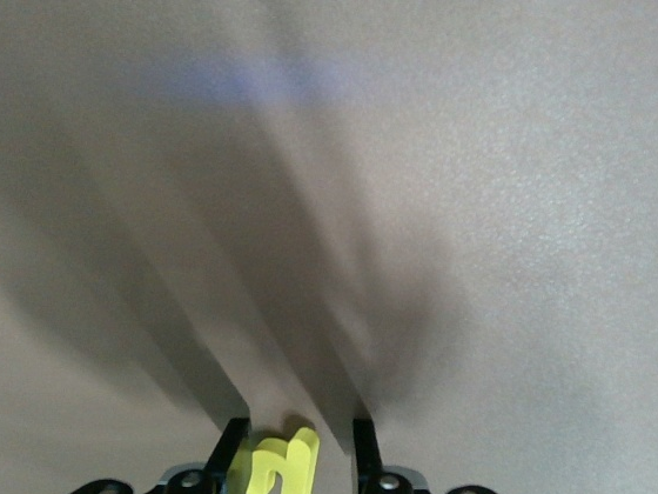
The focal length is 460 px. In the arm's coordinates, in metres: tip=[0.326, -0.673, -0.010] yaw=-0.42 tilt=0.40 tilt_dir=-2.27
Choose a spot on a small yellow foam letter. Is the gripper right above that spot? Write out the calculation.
Small yellow foam letter: at (275, 458)
Where the gripper would land: (299, 459)
Gap right in the picture ≈ -0.006 m
Gap up in the picture ≈ 0.007 m
Picture right, in the arm's axes = (cos(yaw), sin(yaw)) = (cos(-0.42), sin(-0.42)) = (0.913, -0.408)
Picture up, in the arm's axes = (-sin(yaw), cos(yaw)) = (0.408, 0.913)
Move = gap right * picture right + gap up * picture up = -0.006 * (0.913, -0.408) + 0.007 * (0.408, 0.913) = (-0.003, 0.009) m
Goal = tip + move = (0.326, -0.673) + (-0.003, 0.009) = (0.323, -0.664) m
Length of the move = sqrt((-0.003)^2 + 0.009^2) = 0.009 m
Lined up (within 0.02 m)? 0.009 < 0.02, so yes
